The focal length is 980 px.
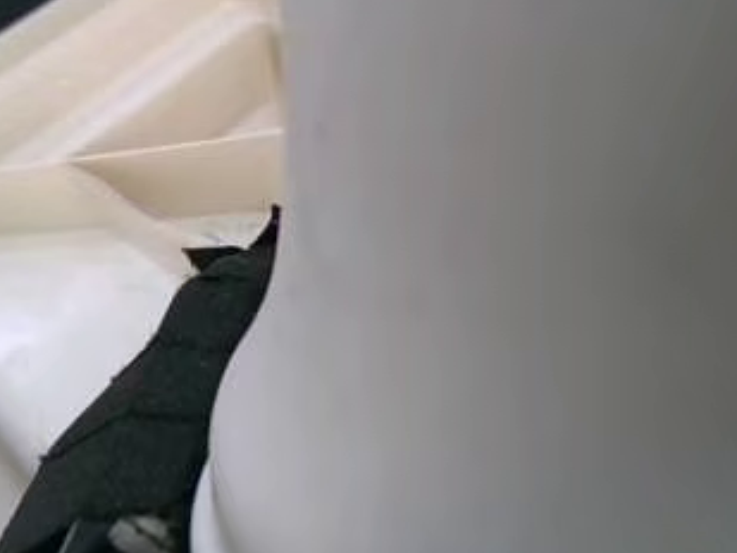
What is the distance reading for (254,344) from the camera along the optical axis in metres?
0.07

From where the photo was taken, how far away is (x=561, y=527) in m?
0.06

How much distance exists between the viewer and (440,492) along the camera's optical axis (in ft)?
0.20

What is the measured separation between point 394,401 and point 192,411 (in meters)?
0.02

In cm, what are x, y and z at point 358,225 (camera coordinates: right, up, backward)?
(0.0, 0.3, -6.5)

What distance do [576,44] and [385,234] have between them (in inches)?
0.71

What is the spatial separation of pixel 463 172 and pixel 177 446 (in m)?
0.03

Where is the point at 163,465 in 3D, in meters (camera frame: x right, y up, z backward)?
(-0.014, -0.013, -0.071)

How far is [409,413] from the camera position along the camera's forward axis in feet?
0.21

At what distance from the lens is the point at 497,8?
54 mm

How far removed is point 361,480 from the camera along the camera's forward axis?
2.56 inches

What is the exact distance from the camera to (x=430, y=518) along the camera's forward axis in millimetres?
63

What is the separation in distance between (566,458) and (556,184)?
0.02 metres

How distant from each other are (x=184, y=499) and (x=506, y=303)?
1.03 inches

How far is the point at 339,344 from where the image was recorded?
2.65 inches

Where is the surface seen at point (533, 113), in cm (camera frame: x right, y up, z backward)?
(0.9, 0.9, -5.5)

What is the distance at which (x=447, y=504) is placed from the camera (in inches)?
2.45
